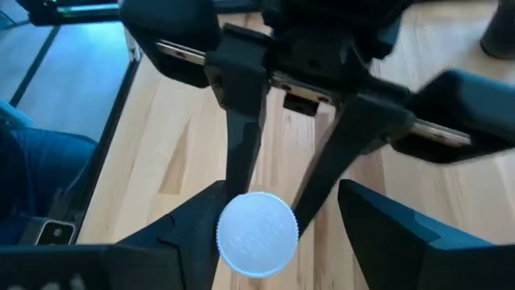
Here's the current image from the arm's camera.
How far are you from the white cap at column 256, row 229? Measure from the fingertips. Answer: 26 millimetres
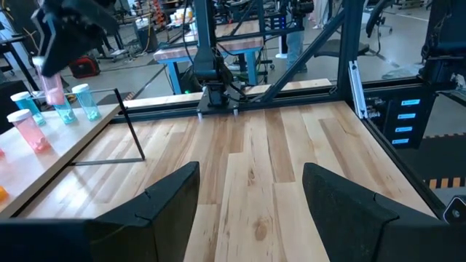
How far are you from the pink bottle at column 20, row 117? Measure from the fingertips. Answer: 390 millimetres
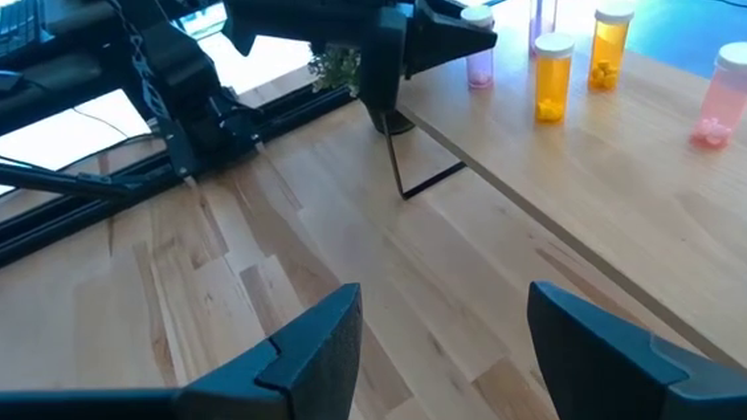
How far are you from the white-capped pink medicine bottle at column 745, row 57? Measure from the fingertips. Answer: 253 millimetres
